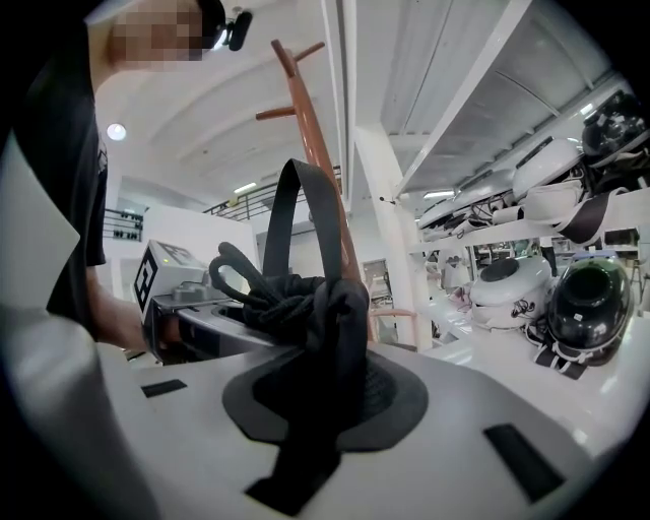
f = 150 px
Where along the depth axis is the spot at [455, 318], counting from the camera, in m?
roughly 0.676m
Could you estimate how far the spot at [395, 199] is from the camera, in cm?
roughly 113.3cm
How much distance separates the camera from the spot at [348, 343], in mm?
roughly 78mm
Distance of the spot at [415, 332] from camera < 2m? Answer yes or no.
yes
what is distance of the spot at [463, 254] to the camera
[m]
roughly 1.956m
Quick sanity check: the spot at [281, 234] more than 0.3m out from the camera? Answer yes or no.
no
